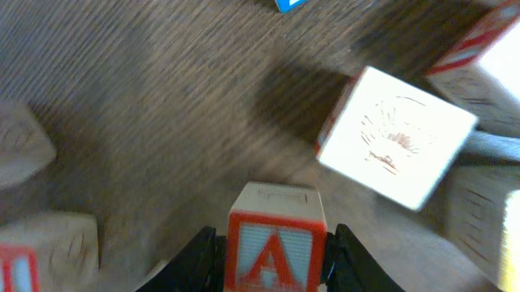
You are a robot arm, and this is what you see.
- Would a gripper entering from the right border of the photo reach the cube located at 474,75 sooner than one entering from the left border?
a. yes
b. no
- a
- Reading across the image the way English is read, which one comes earlier, the cube located at 474,75 or the block located at 277,230?
a. the cube
b. the block
- b
